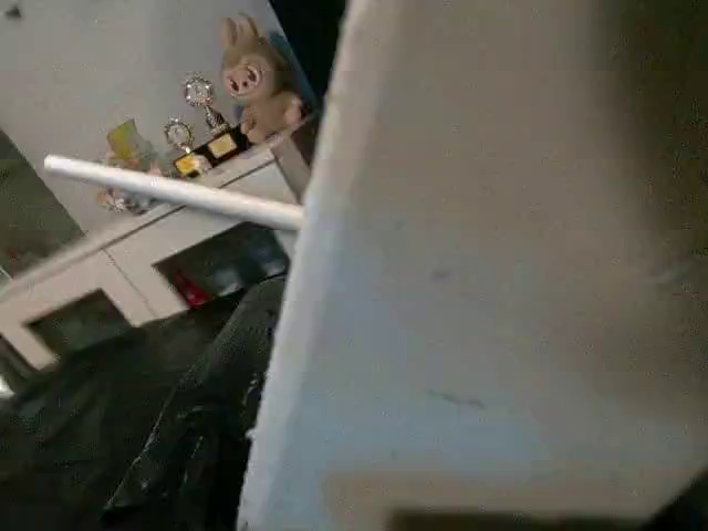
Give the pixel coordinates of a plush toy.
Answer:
[260,83]

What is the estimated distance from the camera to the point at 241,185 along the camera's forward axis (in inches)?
23.91
